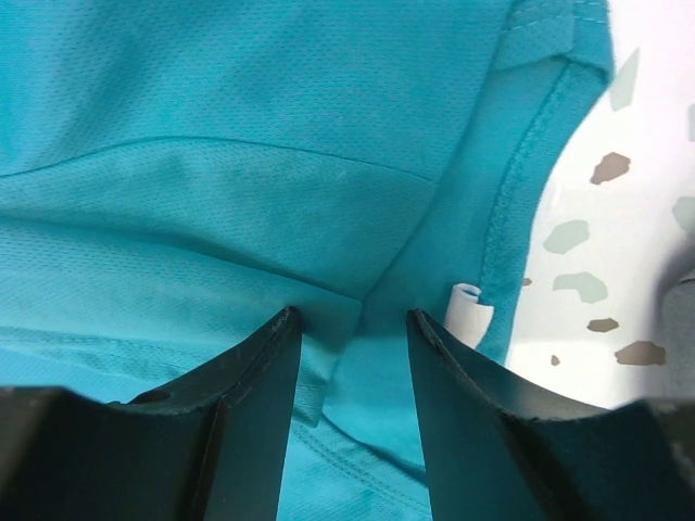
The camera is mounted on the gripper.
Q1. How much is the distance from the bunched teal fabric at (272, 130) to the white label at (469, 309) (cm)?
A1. Around 8.2 centimeters.

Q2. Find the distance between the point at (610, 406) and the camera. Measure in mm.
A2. Around 170 millimeters.

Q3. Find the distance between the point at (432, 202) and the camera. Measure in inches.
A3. Around 5.1 inches.

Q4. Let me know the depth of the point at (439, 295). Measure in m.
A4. Around 0.145 meters.

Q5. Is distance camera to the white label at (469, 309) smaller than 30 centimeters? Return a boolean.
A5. True

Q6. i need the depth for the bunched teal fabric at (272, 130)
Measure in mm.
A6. Around 119 millimeters.

